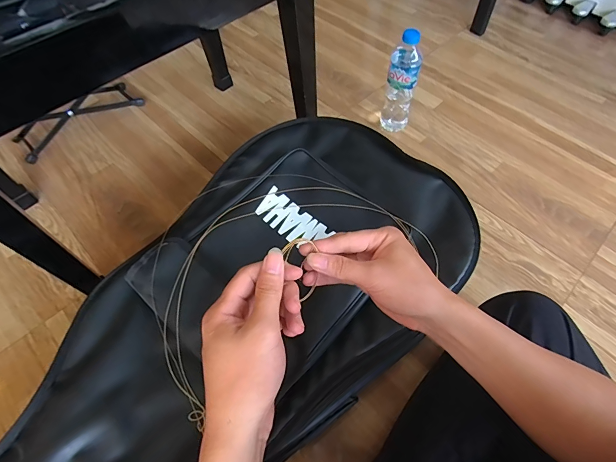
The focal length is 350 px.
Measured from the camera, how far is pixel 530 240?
0.634 metres

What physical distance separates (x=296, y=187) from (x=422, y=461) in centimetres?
40.2

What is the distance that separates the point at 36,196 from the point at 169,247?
0.439 metres

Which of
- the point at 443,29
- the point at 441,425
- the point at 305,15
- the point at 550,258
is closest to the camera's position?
the point at 441,425

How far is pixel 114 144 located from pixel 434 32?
91.5cm

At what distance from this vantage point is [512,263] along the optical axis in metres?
0.616

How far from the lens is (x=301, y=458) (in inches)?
18.92

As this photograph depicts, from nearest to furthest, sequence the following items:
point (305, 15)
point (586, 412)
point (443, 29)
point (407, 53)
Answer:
point (586, 412) < point (305, 15) < point (407, 53) < point (443, 29)

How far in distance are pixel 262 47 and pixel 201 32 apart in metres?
0.233

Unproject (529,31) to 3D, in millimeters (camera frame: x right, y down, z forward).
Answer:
(673, -604, 1015)

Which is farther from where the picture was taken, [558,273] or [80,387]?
[558,273]

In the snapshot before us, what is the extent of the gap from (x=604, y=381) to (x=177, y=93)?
0.980m

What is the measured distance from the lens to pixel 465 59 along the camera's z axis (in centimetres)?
94.8

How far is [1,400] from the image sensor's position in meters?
0.548

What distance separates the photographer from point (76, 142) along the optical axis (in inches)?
32.57

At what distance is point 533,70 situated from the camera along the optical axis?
90.4 cm

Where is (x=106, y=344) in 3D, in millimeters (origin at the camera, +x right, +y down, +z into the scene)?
(-252, 143, 465)

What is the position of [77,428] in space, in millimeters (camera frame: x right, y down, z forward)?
(-253, 218, 410)

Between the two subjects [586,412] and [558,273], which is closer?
[586,412]

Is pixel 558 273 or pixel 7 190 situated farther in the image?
pixel 7 190

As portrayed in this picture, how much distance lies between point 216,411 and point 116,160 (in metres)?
0.710

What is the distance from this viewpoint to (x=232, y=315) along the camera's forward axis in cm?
26.8

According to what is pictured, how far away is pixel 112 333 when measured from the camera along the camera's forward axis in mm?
471
